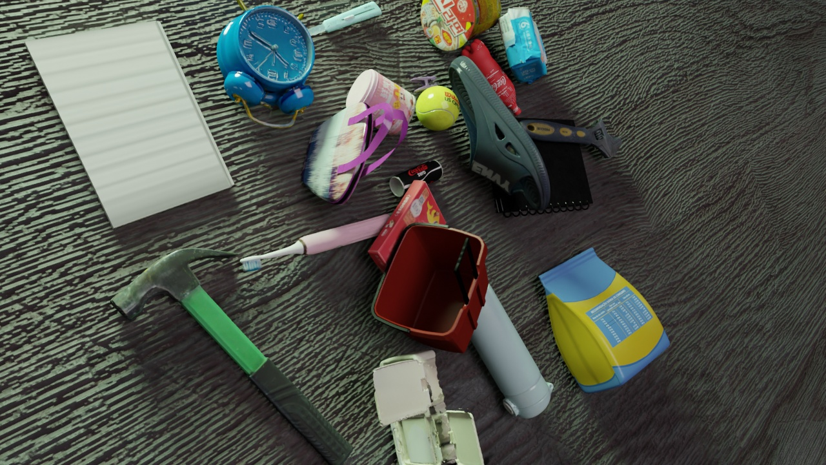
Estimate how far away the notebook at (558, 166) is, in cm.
102.3
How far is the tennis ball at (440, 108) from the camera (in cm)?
88.1
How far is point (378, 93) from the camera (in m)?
0.79
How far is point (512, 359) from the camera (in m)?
0.83
